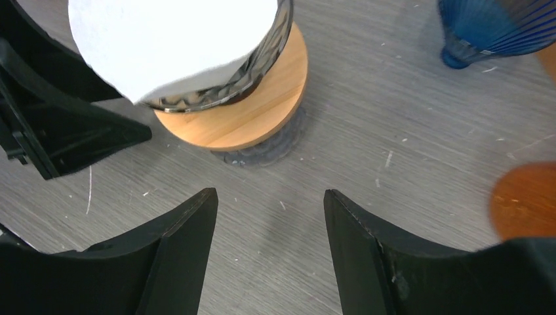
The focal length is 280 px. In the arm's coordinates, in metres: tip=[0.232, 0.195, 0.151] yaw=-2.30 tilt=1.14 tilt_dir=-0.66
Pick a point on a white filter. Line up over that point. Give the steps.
White filter: at (162, 47)
Going straight down, the gripper lands at: (292, 214)
Gap right in the image ≈ -0.038 m
Gap up in the image ≈ 0.059 m
Image right, in the arm's axes = (cos(yaw), sin(yaw)) = (cos(-2.30), sin(-2.30)) = (-0.666, -0.746)
Image up, in the arm's axes = (-sin(yaw), cos(yaw)) = (0.746, -0.666)
Move = gap right × image right + gap up × image up = -0.038 × (-0.666, -0.746) + 0.059 × (0.746, -0.666) = (0.069, -0.011) m
New position = tip + move = (0.232, 0.195) + (0.069, -0.011) = (0.301, 0.184) m
Length of the move = √(0.069² + (-0.011)²) = 0.070 m
Lined up before the move (within 0.02 m)? 0.070 ≥ 0.02, so no
